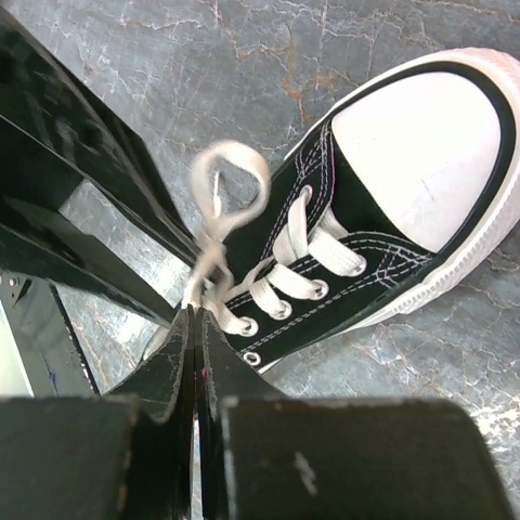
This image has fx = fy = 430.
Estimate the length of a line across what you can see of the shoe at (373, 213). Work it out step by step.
Real size ≈ 8.9 cm
Edges: (330, 110), (414, 309)
Size in pixels = sqrt((414 - 330)^2 + (309 - 110)^2) = 216 px
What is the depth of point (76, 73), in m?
0.39
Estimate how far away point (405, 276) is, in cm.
15.6
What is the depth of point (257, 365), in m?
0.20
